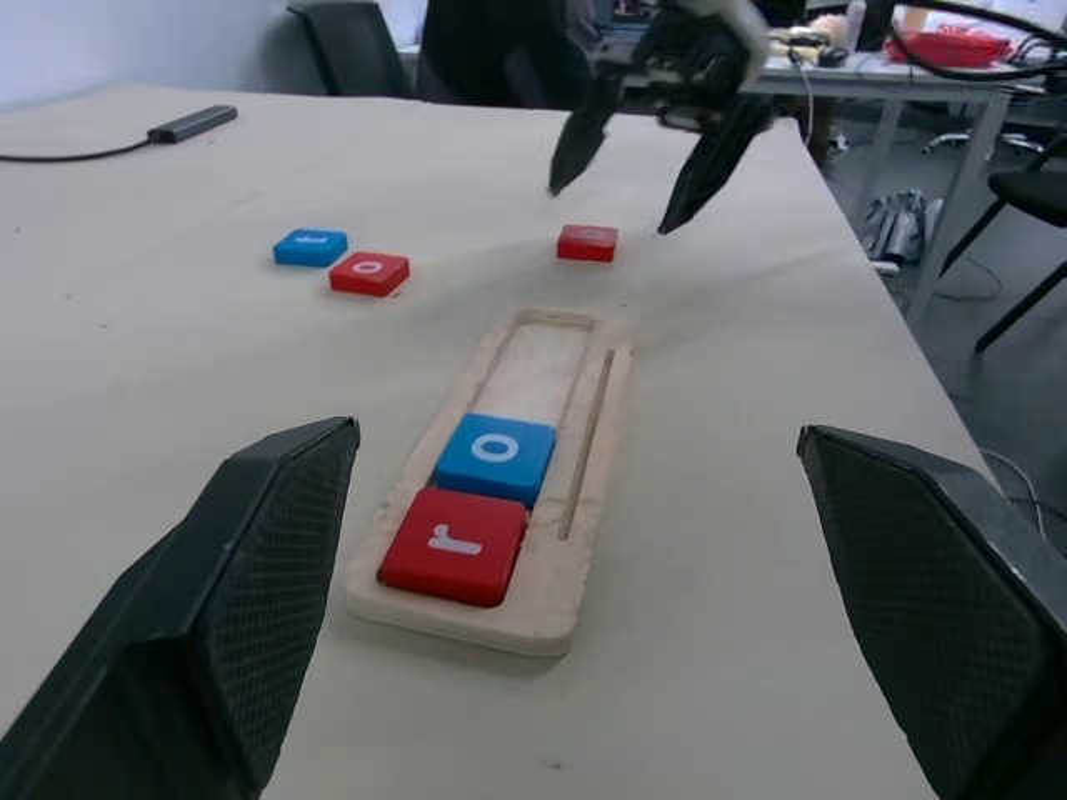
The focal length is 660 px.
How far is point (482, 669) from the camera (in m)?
0.153
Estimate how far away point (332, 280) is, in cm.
31.8
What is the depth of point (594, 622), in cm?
16.5
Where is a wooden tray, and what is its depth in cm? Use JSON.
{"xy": [554, 367], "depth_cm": 25.0}
